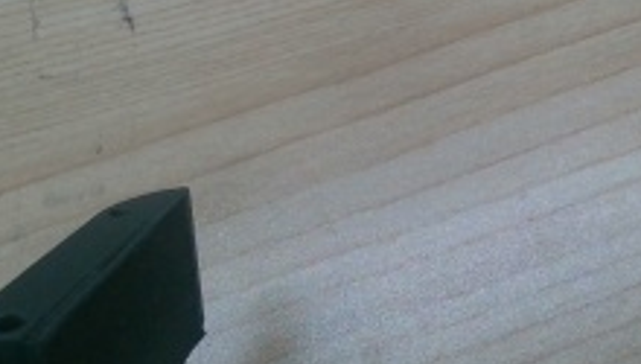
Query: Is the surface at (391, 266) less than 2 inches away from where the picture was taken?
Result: no
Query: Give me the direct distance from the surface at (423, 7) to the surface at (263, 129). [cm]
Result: 4.6 centimetres
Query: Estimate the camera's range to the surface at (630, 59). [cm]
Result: 12.9 centimetres
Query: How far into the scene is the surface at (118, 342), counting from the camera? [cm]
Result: 7.5 centimetres
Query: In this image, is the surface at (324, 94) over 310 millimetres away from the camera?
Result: no
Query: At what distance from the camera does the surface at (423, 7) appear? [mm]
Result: 142 millimetres
